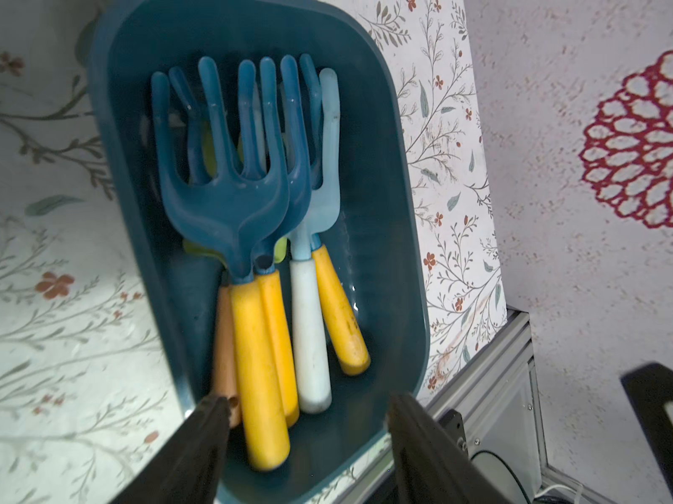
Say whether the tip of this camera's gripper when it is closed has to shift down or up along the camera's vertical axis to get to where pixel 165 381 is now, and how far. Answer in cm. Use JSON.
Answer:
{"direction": "down", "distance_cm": 2.3}

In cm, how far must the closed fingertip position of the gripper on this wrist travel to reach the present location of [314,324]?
9.7

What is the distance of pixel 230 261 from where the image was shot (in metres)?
0.150

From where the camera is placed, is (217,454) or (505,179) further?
(505,179)

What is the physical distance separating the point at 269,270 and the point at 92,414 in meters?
0.118

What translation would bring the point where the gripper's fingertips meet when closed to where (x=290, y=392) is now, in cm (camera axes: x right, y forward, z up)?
(-2.3, 8.5, -3.5)

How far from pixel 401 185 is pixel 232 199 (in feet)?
0.358

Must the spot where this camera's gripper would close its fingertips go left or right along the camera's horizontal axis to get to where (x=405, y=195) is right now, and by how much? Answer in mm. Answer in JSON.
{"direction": "right", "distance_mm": 52}

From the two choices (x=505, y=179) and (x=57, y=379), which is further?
(x=505, y=179)

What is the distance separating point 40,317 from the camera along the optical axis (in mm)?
129

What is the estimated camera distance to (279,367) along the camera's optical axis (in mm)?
172

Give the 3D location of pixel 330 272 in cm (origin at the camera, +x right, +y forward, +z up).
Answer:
(-0.6, 20.6, -1.4)

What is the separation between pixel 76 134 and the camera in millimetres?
135

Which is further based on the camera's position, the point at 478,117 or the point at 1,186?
the point at 478,117

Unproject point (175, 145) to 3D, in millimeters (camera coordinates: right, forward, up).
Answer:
(-92, 154, 57)

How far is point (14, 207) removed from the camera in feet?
0.401

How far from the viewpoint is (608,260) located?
38.3 centimetres

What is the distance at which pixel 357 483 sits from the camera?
26.4 cm

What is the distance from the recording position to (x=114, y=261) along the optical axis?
145 mm

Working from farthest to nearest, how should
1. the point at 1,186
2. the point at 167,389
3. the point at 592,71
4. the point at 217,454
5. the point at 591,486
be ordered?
the point at 591,486
the point at 592,71
the point at 167,389
the point at 1,186
the point at 217,454

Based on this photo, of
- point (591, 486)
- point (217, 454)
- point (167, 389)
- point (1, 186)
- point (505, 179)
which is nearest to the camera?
point (217, 454)

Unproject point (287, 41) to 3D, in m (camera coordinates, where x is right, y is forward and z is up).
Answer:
(-0.028, 0.157, 0.112)

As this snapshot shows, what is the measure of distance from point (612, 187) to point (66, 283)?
518mm

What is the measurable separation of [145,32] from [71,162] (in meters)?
0.073

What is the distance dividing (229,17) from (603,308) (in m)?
0.518

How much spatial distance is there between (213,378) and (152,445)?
0.164ft

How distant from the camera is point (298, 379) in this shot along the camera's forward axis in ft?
0.623
